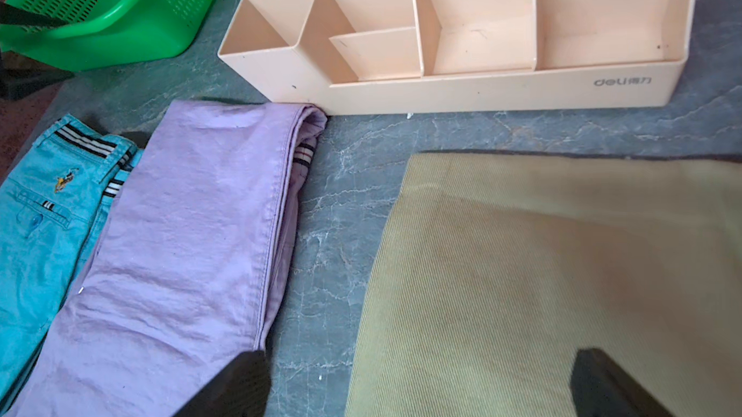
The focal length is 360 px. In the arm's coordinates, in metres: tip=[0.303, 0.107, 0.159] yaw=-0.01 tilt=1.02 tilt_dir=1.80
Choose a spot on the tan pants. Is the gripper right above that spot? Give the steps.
Tan pants: at (574, 269)
Going straight down, the gripper lands at: (498, 383)
Error right in the picture: about 0.049 m
Error up in the picture: about 0.054 m
Picture right, in the arm's axes = (cos(yaw), sin(yaw)) = (cos(-0.01), sin(-0.01)) = (1.000, -0.010)
Picture up, in the arm's axes = (-sin(yaw), cos(yaw)) = (0.010, 1.000)
Move = error right * picture right + error up * picture up = 0.049 * (1.000, -0.010) + 0.054 * (0.010, 1.000) = (0.050, 0.054) m
Target = tip + move = (0.303, 0.107) + (0.050, 0.054) = (0.353, 0.161) m
Length of the move = sqrt(0.050^2 + 0.054^2) = 0.074 m
Lined up (within 0.02 m)? 0.074 >= 0.02, so no
